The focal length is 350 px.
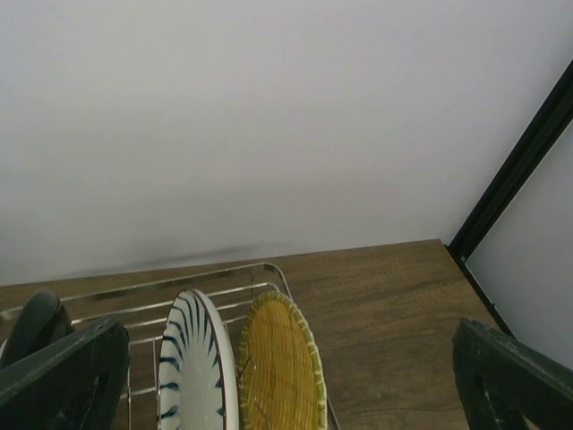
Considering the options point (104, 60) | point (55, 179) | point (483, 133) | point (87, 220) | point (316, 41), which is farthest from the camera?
point (483, 133)

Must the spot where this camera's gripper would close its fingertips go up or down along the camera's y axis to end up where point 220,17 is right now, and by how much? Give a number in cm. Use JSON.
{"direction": "up", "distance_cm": 21.3}

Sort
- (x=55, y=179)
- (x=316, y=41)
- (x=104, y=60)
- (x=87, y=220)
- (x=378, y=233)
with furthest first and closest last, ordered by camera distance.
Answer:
1. (x=378, y=233)
2. (x=87, y=220)
3. (x=55, y=179)
4. (x=316, y=41)
5. (x=104, y=60)

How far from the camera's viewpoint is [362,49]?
36.2 cm

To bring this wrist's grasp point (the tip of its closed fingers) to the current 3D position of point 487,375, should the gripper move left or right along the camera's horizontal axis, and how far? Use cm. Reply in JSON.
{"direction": "right", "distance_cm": 4.4}

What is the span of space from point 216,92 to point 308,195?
0.197 meters

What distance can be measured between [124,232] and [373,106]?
0.362 metres

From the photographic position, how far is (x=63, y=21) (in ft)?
0.954

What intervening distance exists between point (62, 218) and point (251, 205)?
0.784ft

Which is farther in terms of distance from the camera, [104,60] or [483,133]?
[483,133]

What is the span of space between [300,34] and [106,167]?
0.841 feet

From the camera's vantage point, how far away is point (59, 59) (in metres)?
0.309

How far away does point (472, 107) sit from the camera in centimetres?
44.6

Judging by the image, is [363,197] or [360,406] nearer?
[360,406]

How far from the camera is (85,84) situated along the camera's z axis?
12.97 inches

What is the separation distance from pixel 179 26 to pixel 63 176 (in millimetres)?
217

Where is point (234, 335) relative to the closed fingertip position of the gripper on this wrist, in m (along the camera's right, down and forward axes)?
(-0.070, 0.128, 0.375)

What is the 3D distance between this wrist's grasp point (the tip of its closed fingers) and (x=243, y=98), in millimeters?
324

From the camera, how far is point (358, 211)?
21.38 inches

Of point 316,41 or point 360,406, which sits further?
point 360,406

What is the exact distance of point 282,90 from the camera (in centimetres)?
37.6

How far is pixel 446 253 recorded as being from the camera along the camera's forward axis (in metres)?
0.612

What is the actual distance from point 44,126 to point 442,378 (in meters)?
0.554

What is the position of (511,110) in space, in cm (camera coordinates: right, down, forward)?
(30.3, -13.9, 46.2)

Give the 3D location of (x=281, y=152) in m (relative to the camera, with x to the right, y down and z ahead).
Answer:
(-0.004, -0.077, 0.434)

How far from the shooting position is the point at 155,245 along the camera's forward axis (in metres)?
0.503

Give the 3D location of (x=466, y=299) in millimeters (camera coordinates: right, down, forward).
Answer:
(286, 133, 545)
